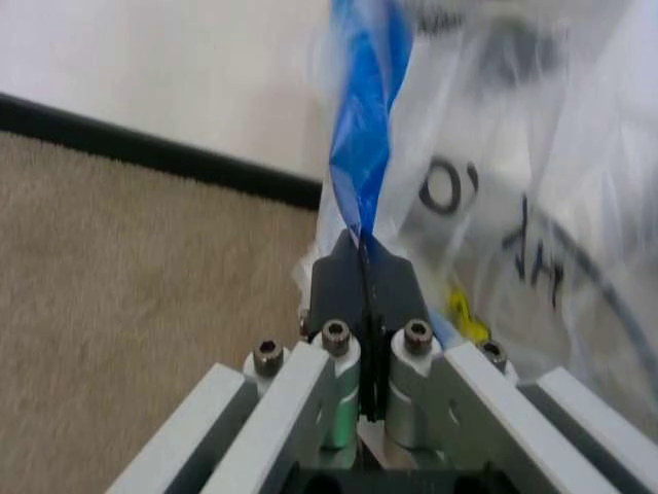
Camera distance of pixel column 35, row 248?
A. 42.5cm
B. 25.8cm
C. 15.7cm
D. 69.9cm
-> A. 42.5cm
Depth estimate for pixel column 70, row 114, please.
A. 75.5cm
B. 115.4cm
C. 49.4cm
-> C. 49.4cm
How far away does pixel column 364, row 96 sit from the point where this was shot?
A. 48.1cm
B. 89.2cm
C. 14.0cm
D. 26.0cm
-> C. 14.0cm
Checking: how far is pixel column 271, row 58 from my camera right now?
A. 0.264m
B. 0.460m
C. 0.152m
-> B. 0.460m
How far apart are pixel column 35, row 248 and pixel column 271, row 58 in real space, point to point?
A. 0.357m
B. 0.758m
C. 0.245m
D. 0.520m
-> A. 0.357m
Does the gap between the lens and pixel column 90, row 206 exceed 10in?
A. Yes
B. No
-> A. Yes
